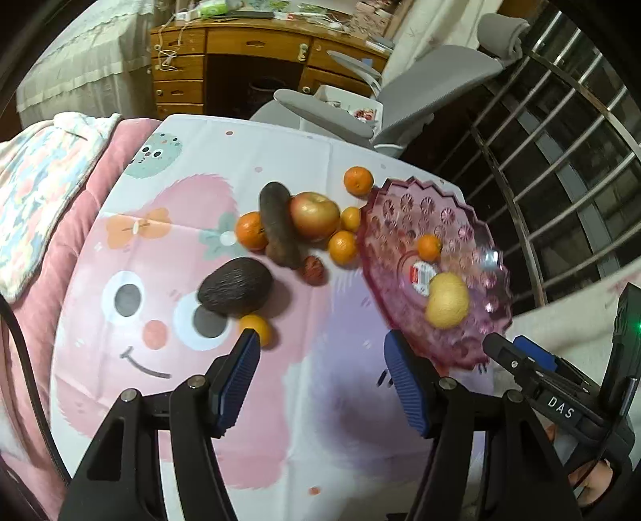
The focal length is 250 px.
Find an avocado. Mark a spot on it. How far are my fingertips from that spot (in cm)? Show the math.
Where the fingertips would meet: at (319, 336), depth ≈ 13.1 cm
Avocado: at (239, 288), depth ≈ 22.7 cm
Forward = object depth - fingertip depth = 22.7 - 13.1 = 9.6 cm
Right of the fingertips ≈ -7.6 cm
Down from the fingertips ≈ -1.9 cm
Straight-line distance = √(forward² + right² + down²) = √(9.6² + (-7.6)² + (-1.9)²) = 12.4 cm
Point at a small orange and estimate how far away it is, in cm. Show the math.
Pixel: (359, 180)
Edge pixels: (343, 181), (373, 181)
Span in the image = 373 - 343 = 30 px
Physical span ≈ 4.5 cm
Distance = focal length · physical span / span in the image = 250 · 4.5 / 30 = 37.5 cm
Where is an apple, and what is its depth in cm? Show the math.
Pixel: (315, 214)
Edge pixels: (309, 191), (322, 239)
Span in the image = √((322 - 309)² + (239 - 191)²) = 50 px
Physical span ≈ 6.0 cm
Distance = focal length · physical span / span in the image = 250 · 6.0 / 50 = 30.0 cm
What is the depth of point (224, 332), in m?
0.251
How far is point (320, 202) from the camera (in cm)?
28.1
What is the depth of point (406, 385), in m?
0.088
